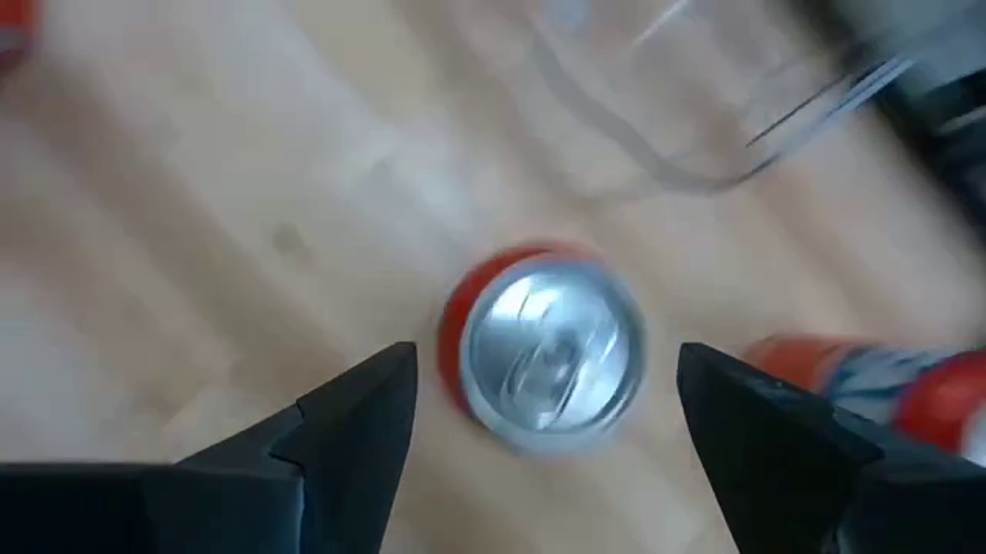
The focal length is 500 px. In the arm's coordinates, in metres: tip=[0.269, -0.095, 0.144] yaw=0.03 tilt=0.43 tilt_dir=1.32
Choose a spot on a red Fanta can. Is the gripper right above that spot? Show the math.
Red Fanta can: pixel (543, 350)
Spot straight below the gripper: (493, 337)
Offset right in the image ≈ 0.021 m
Offset up in the image ≈ -0.006 m
Image right, in the arm's axes = (cos(yaw), sin(yaw)) = (cos(0.03), sin(0.03)) = (1.000, 0.030)
Image up, in the arm's axes = (-sin(yaw), cos(yaw)) = (-0.030, 1.000)
Move = offset right · image right + offset up · image up = 0.021 · (1.000, 0.030) + (-0.006) · (-0.030, 1.000) = (0.021, -0.005) m
Target = tip + move = (0.269, -0.095) + (0.021, -0.005) = (0.290, -0.100) m
Length of the move = √(0.021² + (-0.005)²) = 0.022 m
Lined up (within 0.02 m)? 0.022 ≥ 0.02, so no
